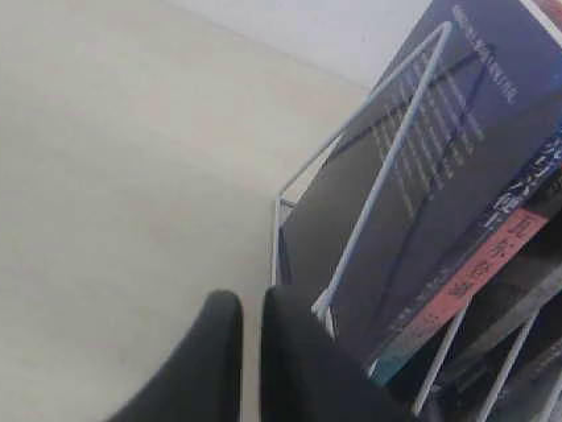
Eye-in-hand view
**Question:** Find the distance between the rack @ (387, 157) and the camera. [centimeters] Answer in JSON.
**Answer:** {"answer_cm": 33.3}

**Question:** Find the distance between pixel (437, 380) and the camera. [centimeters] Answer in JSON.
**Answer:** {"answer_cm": 34.9}

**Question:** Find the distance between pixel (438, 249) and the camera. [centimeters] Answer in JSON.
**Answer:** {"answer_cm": 28.0}

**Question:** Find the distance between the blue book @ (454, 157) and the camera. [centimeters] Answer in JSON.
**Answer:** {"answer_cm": 28.3}

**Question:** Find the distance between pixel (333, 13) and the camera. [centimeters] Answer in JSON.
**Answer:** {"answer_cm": 65.4}

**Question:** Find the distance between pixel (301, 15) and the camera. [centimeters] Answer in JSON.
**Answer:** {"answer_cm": 65.6}

